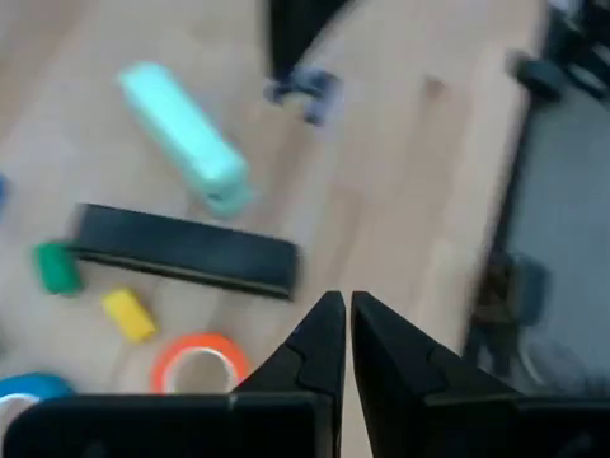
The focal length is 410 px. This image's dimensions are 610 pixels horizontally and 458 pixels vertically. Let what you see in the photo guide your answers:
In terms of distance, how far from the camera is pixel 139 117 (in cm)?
32.1

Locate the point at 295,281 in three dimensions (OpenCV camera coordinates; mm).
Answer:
(-6, 33, 255)

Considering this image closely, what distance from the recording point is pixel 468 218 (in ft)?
1.13

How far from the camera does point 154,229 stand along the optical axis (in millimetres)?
256

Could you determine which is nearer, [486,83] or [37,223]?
[37,223]

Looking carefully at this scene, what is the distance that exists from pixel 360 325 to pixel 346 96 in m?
0.30

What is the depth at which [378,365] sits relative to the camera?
0.259 ft

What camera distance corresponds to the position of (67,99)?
1.035ft

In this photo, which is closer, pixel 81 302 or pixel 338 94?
pixel 81 302

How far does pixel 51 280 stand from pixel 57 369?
0.06 meters

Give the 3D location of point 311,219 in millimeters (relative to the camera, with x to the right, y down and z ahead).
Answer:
(6, -7, 323)

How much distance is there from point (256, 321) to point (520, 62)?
34.3 cm

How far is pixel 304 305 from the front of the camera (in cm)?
30.6

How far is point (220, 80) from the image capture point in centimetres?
34.0

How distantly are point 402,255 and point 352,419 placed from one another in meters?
0.13

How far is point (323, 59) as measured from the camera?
36.0 cm

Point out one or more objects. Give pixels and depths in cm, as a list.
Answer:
- orange tape (196, 367): 28.4 cm

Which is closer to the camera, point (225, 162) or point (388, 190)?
point (225, 162)
